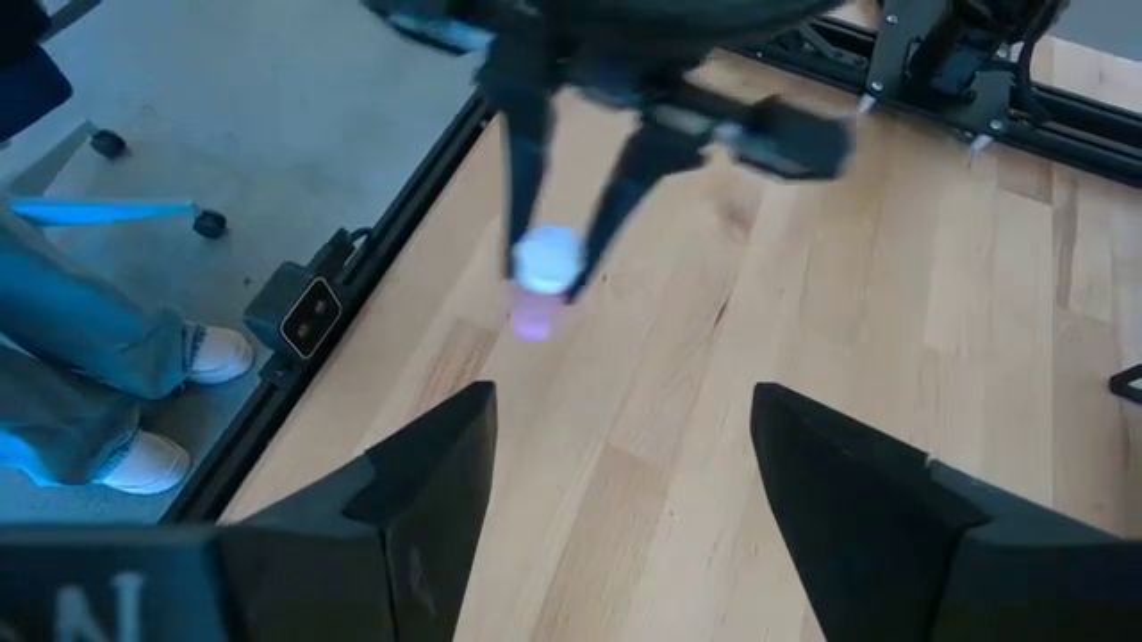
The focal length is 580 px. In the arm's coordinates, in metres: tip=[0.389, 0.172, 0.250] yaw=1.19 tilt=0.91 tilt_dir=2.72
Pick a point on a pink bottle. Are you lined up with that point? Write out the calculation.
Pink bottle: pixel (548, 250)
Spot straight below the gripper: (561, 587)
Offset right in the picture: about -0.015 m
Offset up in the picture: about 0.100 m
Picture right, in the arm's axes = (cos(yaw), sin(yaw)) = (cos(1.19), sin(1.19)) = (0.372, 0.928)
Picture up, in the arm's axes = (-sin(yaw), cos(yaw)) = (-0.928, 0.372)
Move = offset right * picture right + offset up * picture up = -0.015 * (0.372, 0.928) + 0.100 * (-0.928, 0.372) = (-0.098, 0.023) m
New position = tip + move = (0.389, 0.172) + (-0.098, 0.023) = (0.291, 0.195) m
Distance to move = sqrt((-0.098)^2 + 0.023^2) = 0.101 m
Lined up (within 0.02 m)? 0.101 >= 0.02, so no
